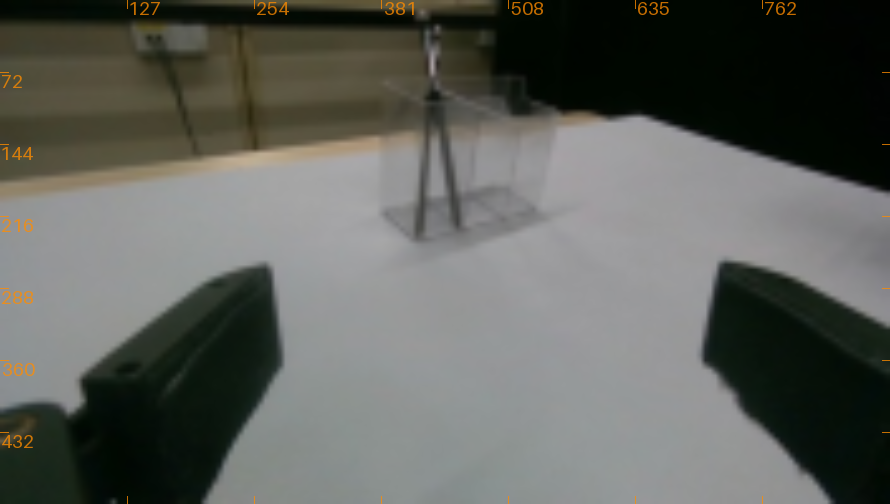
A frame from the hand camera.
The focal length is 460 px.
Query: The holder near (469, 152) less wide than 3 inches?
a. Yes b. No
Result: b. No
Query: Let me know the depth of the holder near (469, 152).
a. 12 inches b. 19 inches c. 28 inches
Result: a. 12 inches
